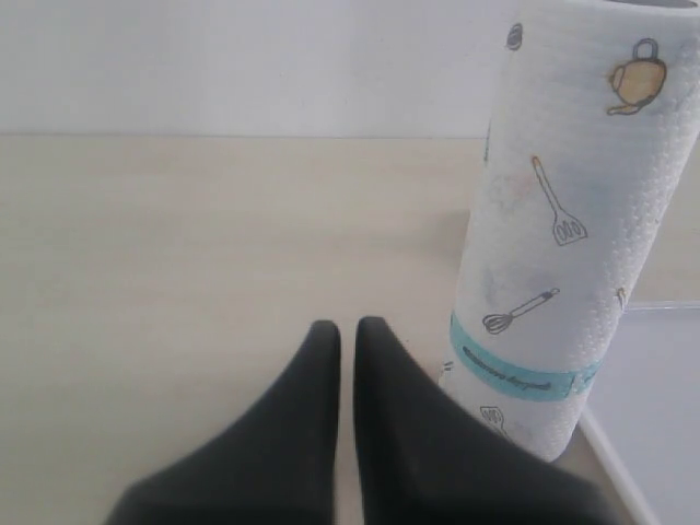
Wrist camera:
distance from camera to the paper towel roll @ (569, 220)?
0.214 m.
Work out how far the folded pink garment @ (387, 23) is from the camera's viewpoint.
I can't answer that: there isn't a folded pink garment in the photo.
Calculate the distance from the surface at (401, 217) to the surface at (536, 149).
0.326 m.
